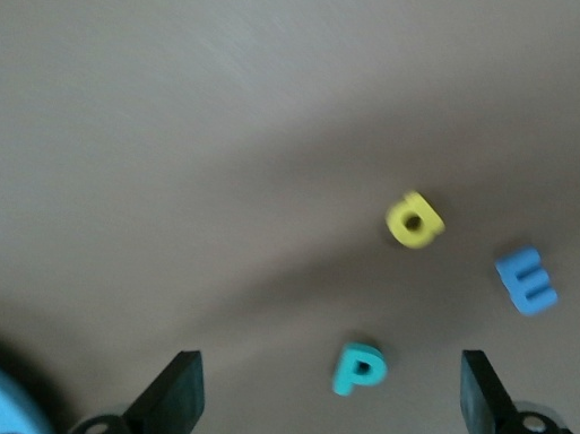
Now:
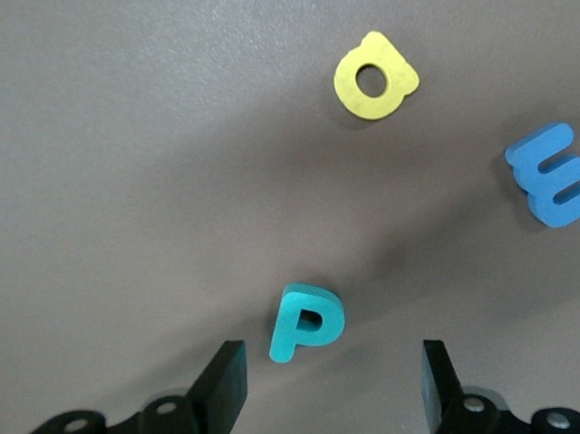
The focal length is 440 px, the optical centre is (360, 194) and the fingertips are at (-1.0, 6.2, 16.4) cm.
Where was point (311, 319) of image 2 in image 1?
[363, 367]
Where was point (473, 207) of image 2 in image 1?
[473, 297]
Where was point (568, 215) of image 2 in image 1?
[535, 307]
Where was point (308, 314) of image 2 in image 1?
[361, 364]
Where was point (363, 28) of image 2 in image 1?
[405, 186]
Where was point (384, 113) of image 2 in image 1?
[422, 245]
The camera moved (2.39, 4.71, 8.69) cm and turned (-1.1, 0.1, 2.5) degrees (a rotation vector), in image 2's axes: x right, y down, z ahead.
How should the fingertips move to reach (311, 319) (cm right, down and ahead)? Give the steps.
Match in image 1: (363, 367)
Lens distortion: small
Without the rotation = (363, 367) rotated by (1.1, -0.1, -2.5) degrees = (370, 357)
Disparity in x = 370 - 311 = 59 px
Pixels from centre = 370 - 360 = 10 px
Depth = (focal length × move right - pixels from centre × move ahead) / disparity = (440 × 2.39 - 10 × 8.69) / 59 = (1051.6 - 86.9) / 59 = 964.7 / 59 = 16.4 cm
Right of the camera = (x - centre x) × depth / focal length = (311 - 360) × 16.4 / 440 = -1.8 cm
Down from the camera = (y - centre y) × depth / focal length = (319 - 194) × 16.4 / 440 = 4.7 cm
Offset = (right, down, depth) - fingertips = (-1.8, 4.7, 16.4) - (-1.0, 6.2, 16.4) = (-0.8, -1.5, 0.0) cm
Between the fingers? maybe
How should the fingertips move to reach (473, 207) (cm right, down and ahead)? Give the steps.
Match in image 1: (473, 297)
Lens distortion: small
Without the rotation = (473, 297) rotated by (1.1, -0.1, -2.5) degrees = (476, 283)
Disparity in y = 283 - 207 = 76 px
Pixels from centre = 283 - 194 = 89 px
Depth = (focal length × move down - pixels from centre × move ahead) / disparity = (440 × 4.71 - 89 × 8.69) / 76 = (2072.4 - 773.41) / 76 = 1298.99 / 76 = 17.1 cm
Right of the camera = (x - centre x) × depth / focal length = (473 - 360) × 17.1 / 440 = 4.4 cm
Down from the camera = (y - centre y) × depth / focal length = (207 - 194) × 17.1 / 440 = 0.5 cm
Offset = (right, down, depth) - fingertips = (4.4, 0.5, 17.1) - (-1.0, 6.2, 16.4) = (5.4, -5.7, 0.7) cm
Between the fingers? no
